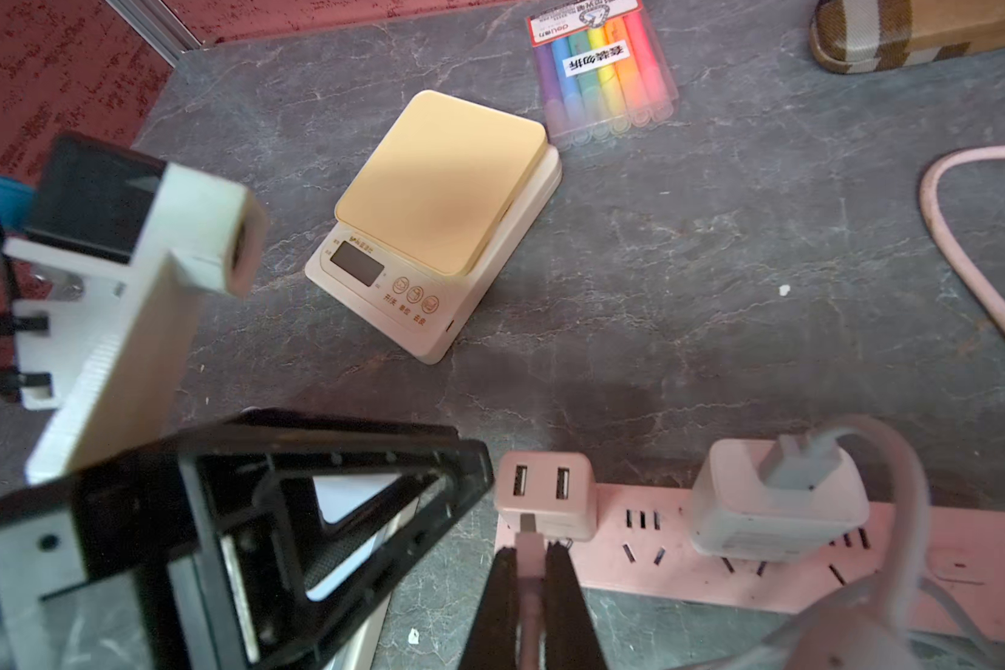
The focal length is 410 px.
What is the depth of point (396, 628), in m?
0.232
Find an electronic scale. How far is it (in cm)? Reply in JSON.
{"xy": [449, 193], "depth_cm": 28.7}
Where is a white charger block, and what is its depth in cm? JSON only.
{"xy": [760, 522], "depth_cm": 14.1}
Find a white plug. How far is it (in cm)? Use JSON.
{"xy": [546, 484], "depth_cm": 17.0}
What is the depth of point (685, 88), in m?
0.313
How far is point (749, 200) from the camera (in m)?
0.270
